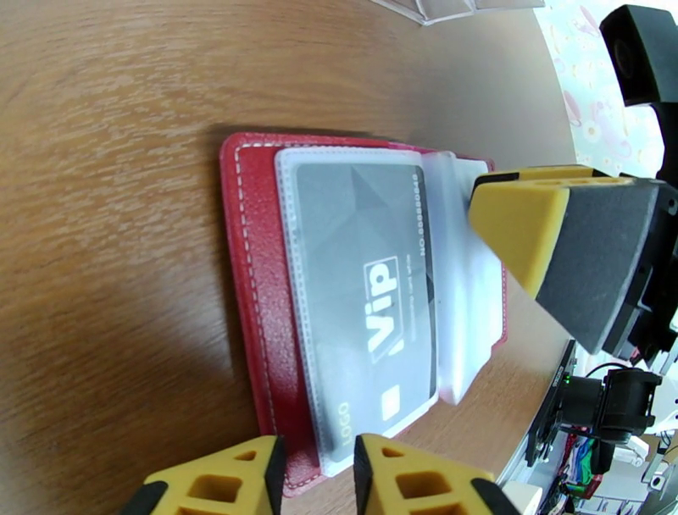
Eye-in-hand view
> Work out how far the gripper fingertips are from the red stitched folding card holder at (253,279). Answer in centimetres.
5.0
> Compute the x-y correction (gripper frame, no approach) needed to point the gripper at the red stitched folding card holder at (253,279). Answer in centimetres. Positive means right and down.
[-1.8, -4.5]
